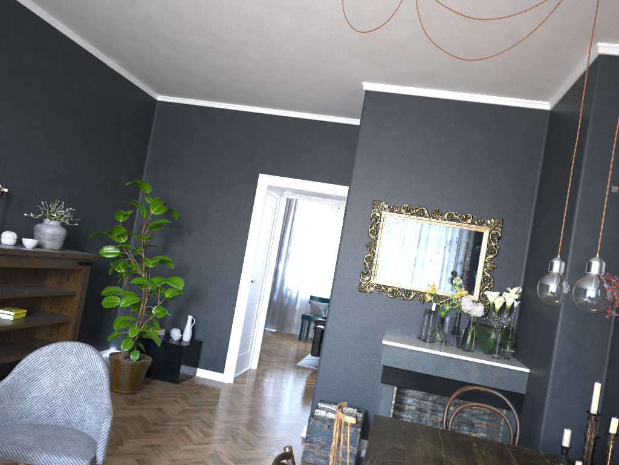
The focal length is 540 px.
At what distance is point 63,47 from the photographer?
449cm

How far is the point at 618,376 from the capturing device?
292 cm

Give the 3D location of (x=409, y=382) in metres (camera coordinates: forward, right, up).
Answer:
(3.77, 0.70, -1.00)

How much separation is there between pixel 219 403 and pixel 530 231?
310 centimetres

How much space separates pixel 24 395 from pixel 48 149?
8.33 feet

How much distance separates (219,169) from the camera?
19.5 feet

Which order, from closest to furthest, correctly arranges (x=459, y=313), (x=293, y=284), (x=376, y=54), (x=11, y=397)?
(x=11, y=397), (x=376, y=54), (x=459, y=313), (x=293, y=284)

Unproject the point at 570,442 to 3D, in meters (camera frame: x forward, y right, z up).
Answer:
(3.09, 1.51, -1.16)

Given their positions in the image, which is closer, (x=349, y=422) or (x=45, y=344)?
(x=349, y=422)

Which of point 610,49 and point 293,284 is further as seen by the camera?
point 293,284

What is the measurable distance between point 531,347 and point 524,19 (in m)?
2.09

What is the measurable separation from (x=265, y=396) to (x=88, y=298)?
2.06 metres

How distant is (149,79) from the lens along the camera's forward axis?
18.2 feet

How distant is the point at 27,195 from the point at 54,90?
2.96ft

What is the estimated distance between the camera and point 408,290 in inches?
173

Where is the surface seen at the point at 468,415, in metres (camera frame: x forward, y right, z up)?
(4.20, 1.25, -1.36)

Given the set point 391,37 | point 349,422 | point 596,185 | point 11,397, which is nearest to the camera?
point 349,422

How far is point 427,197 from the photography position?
14.5ft

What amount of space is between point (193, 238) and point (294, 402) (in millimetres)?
2087

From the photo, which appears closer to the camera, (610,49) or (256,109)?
(610,49)

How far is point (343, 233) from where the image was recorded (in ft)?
14.8

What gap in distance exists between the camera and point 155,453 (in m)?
3.57

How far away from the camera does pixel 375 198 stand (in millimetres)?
4488
